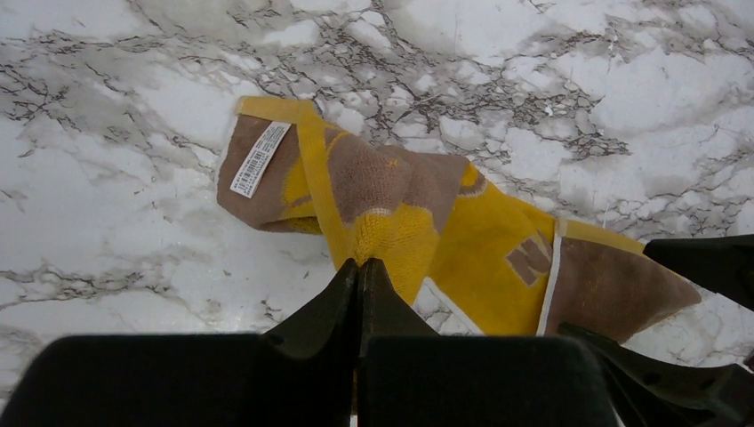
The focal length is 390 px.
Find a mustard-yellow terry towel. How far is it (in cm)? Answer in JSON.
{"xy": [483, 236], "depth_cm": 28.7}
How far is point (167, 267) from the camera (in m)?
0.263
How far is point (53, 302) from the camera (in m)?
0.248
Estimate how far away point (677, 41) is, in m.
0.353
